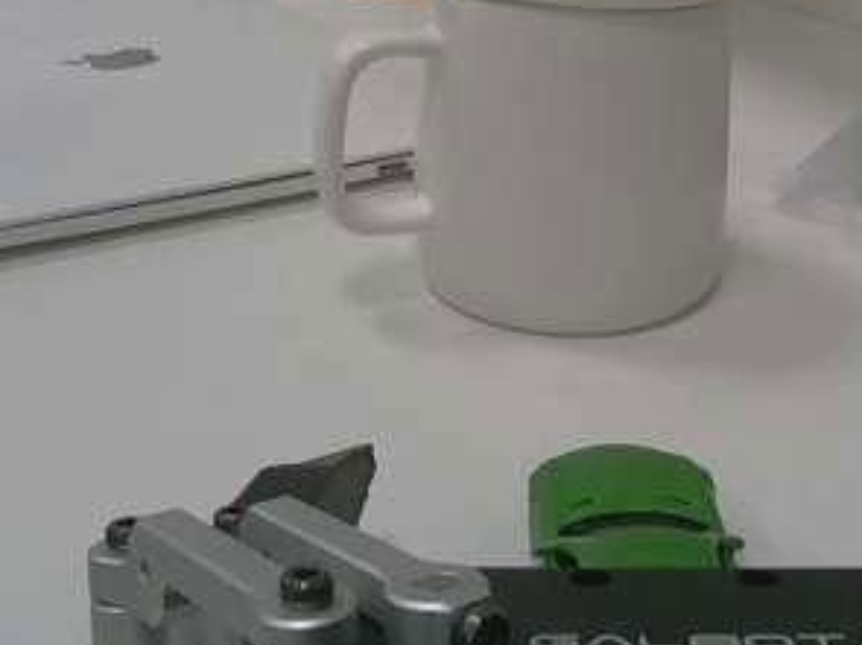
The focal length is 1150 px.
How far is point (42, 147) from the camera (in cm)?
39.8
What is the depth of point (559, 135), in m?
0.29
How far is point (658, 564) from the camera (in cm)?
19.9
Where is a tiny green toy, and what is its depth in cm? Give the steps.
Position in the image: (609, 506)
Endpoints: (530, 506), (717, 506)
Span in the image = 717 - 530 = 187 px
Real span ≈ 3.6 cm
Distance from the camera = focal length × real span / span in the image = 1150 × 3.6 / 187 = 22.1 cm
